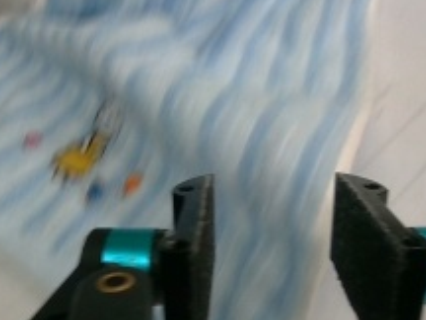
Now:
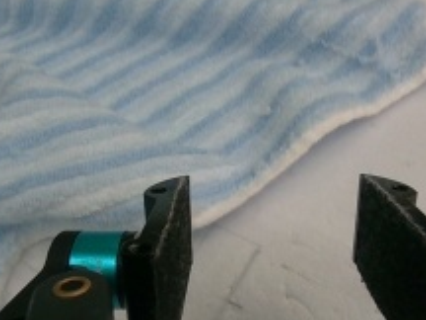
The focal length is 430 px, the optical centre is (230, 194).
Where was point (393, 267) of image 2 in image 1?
on the gripper
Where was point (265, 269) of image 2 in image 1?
out of view
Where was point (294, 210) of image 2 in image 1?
out of view
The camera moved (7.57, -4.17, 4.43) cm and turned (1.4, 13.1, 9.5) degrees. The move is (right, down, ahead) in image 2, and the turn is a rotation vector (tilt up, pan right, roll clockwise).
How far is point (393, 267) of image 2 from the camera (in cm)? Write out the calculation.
Match in image 1: it moves with the camera, so can't triangulate
Estimated depth: about 8.7 cm
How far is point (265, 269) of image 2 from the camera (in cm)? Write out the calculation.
Match in image 1: out of view, so can't triangulate
Estimated depth: about 15.1 cm
